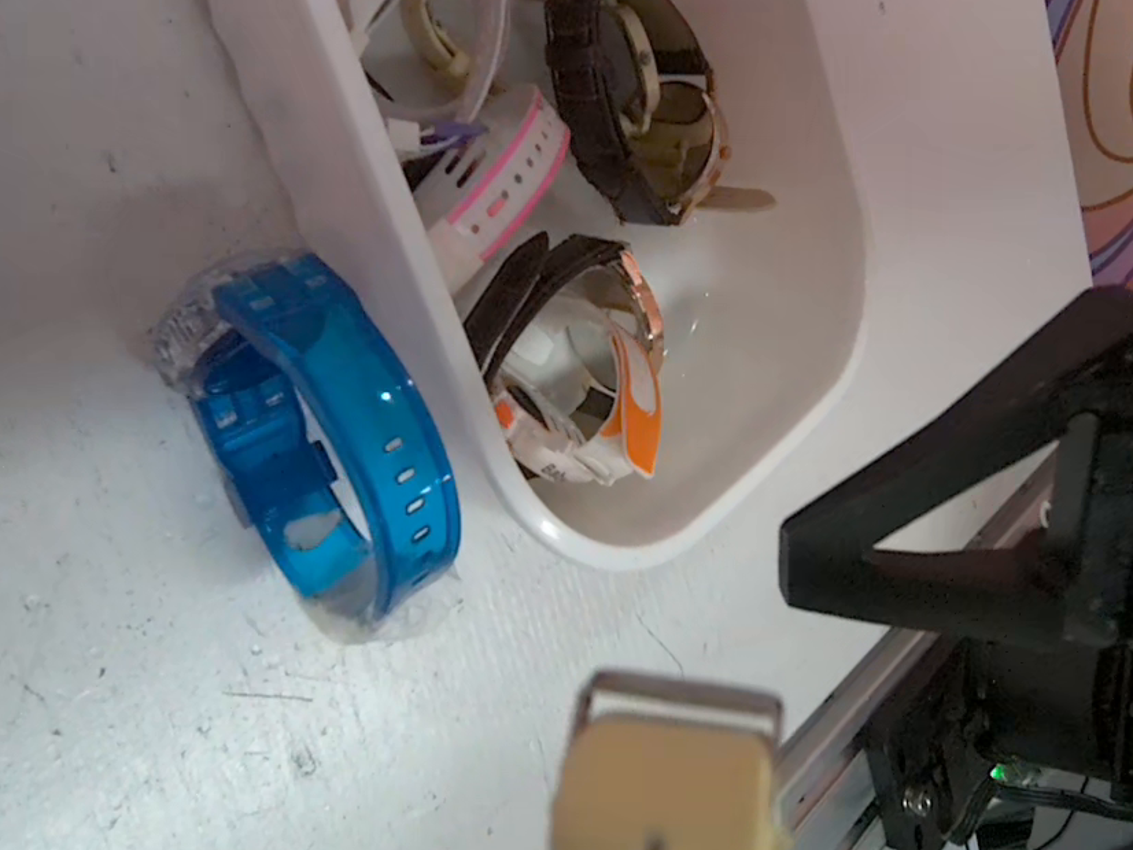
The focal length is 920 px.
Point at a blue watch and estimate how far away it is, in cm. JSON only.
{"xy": [299, 355], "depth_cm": 17.7}
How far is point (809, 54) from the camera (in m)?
0.30
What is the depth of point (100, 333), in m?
0.20
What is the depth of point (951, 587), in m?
0.17
